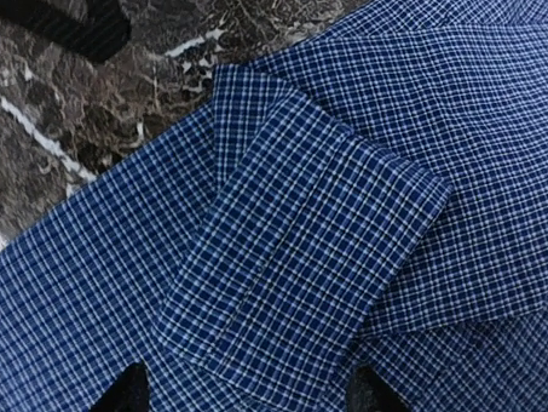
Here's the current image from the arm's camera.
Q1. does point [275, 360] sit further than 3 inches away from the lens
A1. Yes

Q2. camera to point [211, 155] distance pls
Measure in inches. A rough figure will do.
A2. 8 inches

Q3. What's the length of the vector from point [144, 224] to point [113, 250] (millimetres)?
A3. 21 millimetres

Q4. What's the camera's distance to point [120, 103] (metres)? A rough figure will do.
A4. 0.23 metres

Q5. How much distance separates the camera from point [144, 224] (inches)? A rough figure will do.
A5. 8 inches

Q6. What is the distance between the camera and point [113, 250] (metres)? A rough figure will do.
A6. 0.20 metres

